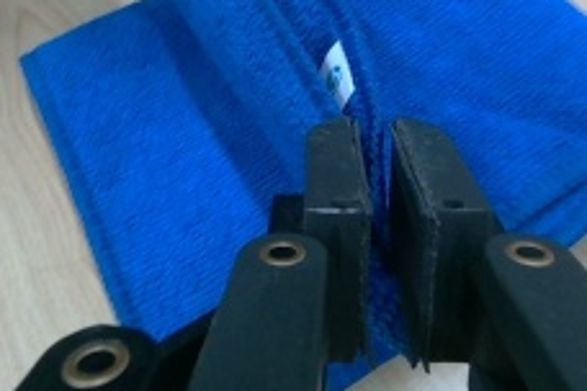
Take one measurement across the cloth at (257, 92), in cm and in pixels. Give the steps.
Real size ≈ 16.4 cm
Edge pixels: (53, 140), (585, 16)
Size in pixels = √((585 - 53)² + (140 - 16)²) = 546 px
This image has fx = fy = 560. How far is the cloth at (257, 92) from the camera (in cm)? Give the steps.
Distance from the camera = focal length × real size / size in pixels = 560 × 16.4 / 546 = 16.8 cm
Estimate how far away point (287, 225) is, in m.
0.08
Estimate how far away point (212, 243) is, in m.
0.15
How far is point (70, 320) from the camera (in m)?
0.15
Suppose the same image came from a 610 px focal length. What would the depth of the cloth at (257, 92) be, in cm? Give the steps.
Distance from the camera = focal length × real size / size in pixels = 610 × 16.4 / 546 = 18.3 cm
